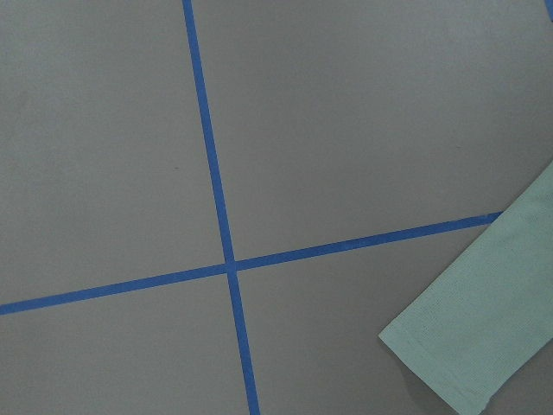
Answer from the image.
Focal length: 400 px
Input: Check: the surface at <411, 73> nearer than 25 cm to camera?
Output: no
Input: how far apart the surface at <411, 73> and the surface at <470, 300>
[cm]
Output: 24.6 cm
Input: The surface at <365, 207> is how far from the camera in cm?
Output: 41.7 cm
